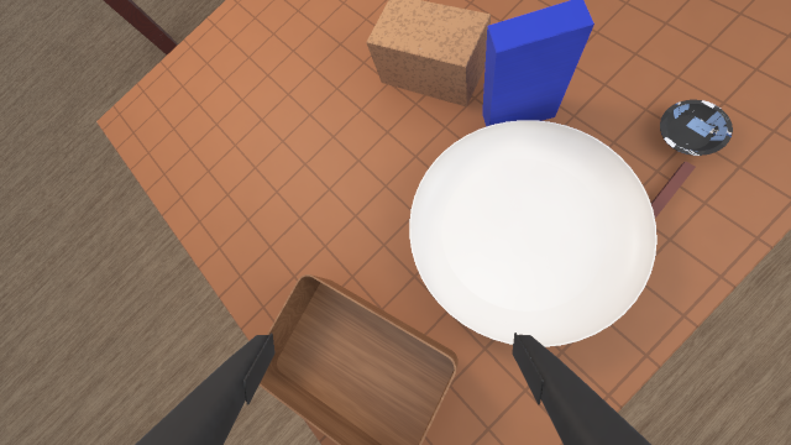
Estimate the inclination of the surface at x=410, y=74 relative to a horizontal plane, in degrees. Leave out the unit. 90
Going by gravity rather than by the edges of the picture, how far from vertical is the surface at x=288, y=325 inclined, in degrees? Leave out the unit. 1
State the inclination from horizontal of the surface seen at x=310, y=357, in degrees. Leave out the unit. 0
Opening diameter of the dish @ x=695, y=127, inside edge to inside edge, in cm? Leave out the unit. 5.1
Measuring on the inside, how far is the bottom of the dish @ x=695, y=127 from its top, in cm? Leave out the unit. 1.0
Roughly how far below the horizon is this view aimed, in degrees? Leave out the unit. 71
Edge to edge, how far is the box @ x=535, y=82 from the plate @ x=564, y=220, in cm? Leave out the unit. 0.5
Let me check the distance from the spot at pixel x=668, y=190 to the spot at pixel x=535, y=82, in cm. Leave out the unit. 16.4
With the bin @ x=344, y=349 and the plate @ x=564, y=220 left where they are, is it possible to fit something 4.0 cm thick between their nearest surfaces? No.
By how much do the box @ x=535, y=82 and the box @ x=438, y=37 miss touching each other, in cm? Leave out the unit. 2.0
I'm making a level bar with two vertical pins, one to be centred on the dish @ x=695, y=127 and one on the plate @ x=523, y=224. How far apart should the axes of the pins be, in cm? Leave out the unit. 19.0
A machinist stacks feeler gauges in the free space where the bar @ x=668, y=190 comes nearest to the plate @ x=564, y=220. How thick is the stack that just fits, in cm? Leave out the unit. 1.3
